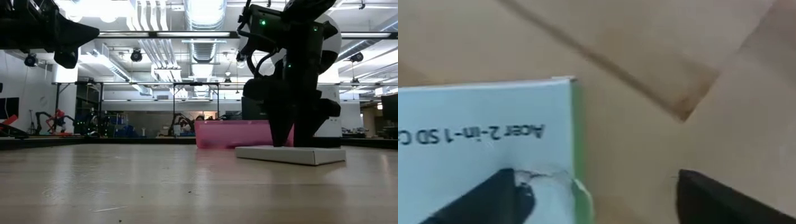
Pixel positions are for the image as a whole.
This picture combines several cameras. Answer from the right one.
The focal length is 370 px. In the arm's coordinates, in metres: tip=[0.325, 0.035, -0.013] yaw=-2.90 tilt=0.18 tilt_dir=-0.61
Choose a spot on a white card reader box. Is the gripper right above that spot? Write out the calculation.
White card reader box: at (435, 168)
Spot straight below the gripper: (603, 187)
Offset right in the picture ≈ -0.045 m
Offset up in the picture ≈ 0.008 m
Picture right, in the arm's axes = (cos(yaw), sin(yaw)) = (cos(-2.90), sin(-2.90)) = (-0.971, -0.239)
Picture up, in the arm's axes = (-sin(yaw), cos(yaw)) = (0.239, -0.971)
Move = offset right · picture right + offset up · picture up = -0.045 · (-0.971, -0.239) + 0.008 · (0.239, -0.971) = (0.046, 0.003) m
Target = tip + move = (0.325, 0.035) + (0.046, 0.003) = (0.371, 0.038) m
Distance to move = √(0.046² + 0.003²) = 0.046 m
Lined up (within 0.02 m)? 0.046 ≥ 0.02, so no
